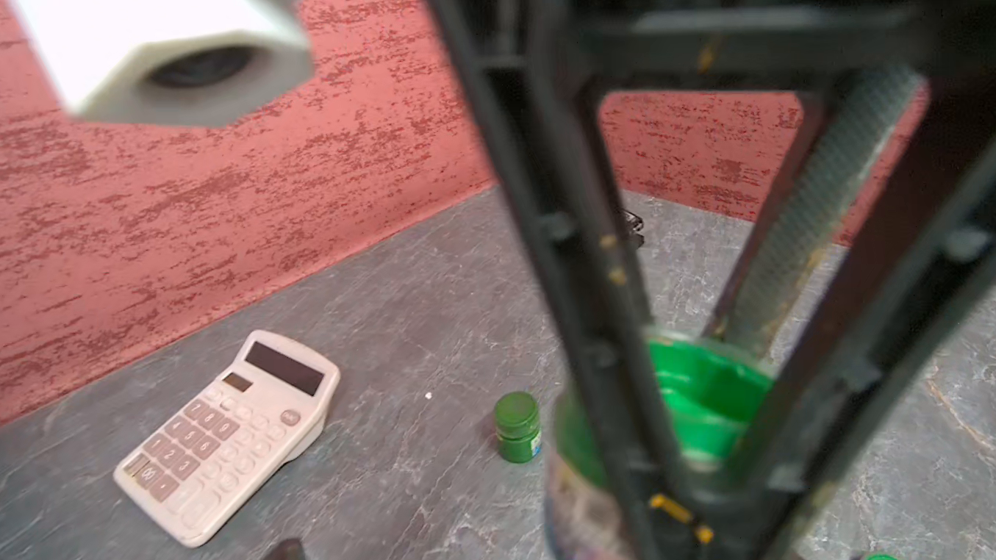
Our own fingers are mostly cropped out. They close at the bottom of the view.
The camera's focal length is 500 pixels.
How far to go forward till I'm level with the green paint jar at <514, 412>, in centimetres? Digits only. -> 21.7
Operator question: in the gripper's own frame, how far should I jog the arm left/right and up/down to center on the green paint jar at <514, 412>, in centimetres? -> left by 0.9, then down by 15.5
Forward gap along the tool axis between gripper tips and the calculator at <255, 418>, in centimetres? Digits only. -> 23.9
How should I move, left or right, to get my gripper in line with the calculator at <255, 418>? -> left
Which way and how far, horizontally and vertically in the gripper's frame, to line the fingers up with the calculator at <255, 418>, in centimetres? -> left by 21.3, then down by 18.0
